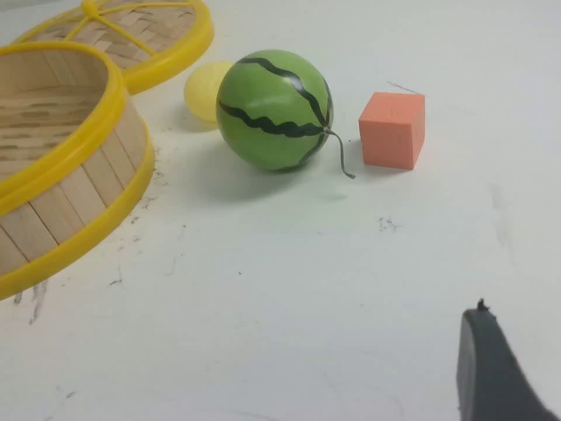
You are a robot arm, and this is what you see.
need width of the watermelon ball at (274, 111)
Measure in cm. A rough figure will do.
7 centimetres

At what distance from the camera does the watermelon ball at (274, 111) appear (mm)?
318 millimetres

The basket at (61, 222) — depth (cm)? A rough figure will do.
32 centimetres

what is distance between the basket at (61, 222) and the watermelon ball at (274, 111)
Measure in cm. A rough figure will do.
14 centimetres

